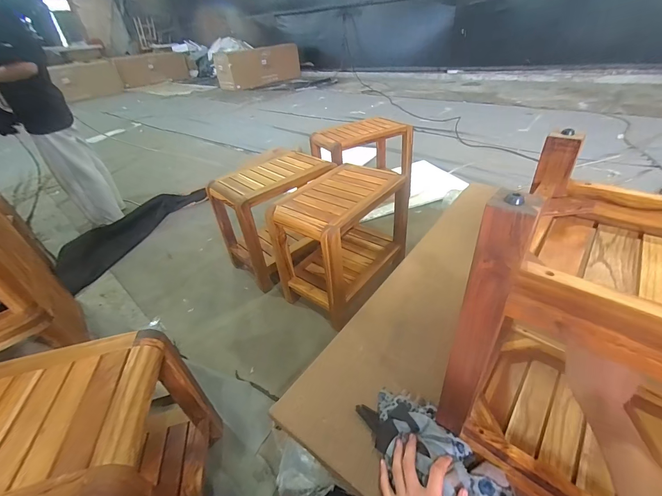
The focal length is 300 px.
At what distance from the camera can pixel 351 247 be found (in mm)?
1372

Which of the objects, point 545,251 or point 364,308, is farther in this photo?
point 364,308

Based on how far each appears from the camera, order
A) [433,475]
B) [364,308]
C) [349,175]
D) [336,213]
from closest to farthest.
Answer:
[433,475] < [364,308] < [336,213] < [349,175]

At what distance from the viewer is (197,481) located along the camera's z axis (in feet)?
2.371

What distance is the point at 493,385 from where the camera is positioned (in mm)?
592

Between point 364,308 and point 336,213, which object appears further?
point 336,213

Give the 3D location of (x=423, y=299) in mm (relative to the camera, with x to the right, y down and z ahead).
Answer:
(240, 131, 782)

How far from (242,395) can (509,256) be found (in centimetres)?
98.2

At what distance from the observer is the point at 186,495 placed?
703mm

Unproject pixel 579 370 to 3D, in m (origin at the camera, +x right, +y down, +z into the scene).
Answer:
(0.347, 0.169, 0.419)

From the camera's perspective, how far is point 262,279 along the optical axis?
4.525ft

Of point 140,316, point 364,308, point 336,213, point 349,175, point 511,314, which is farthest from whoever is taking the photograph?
point 140,316

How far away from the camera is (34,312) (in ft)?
3.217

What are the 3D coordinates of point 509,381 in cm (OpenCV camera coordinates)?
(35.3, 26.3, 59.7)

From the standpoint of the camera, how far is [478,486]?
459 mm

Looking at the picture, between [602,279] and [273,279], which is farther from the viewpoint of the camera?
[273,279]

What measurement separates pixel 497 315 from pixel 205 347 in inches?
44.35

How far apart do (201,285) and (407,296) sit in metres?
1.059

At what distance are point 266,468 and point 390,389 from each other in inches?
18.56

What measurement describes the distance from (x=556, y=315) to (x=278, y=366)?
0.950 metres

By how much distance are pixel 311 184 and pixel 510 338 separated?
853mm

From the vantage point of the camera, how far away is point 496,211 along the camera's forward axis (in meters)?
0.289

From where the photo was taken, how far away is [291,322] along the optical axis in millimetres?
1188
